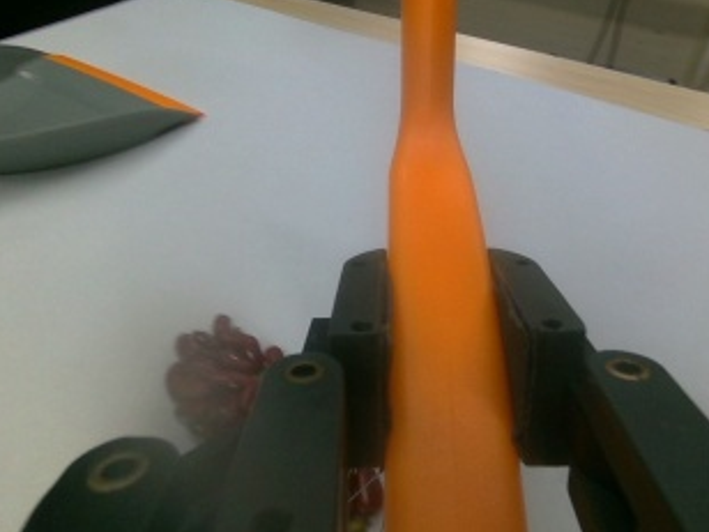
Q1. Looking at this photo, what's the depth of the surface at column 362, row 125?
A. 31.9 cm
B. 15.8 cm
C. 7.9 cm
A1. A. 31.9 cm

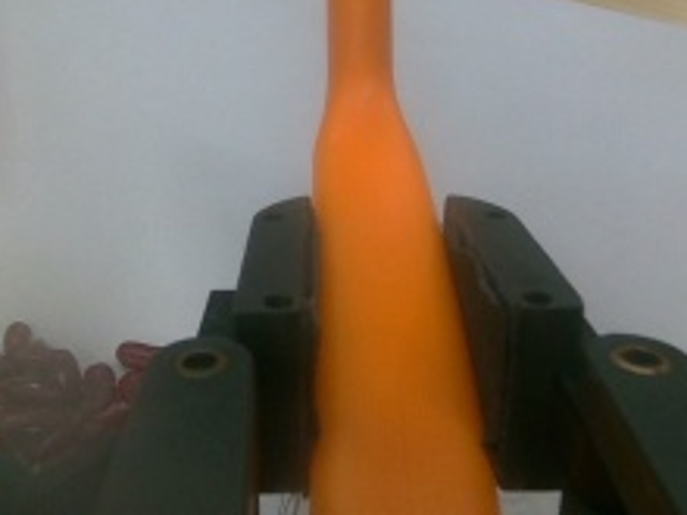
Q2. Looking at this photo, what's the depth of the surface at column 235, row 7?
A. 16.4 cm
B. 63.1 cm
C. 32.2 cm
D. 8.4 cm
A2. C. 32.2 cm

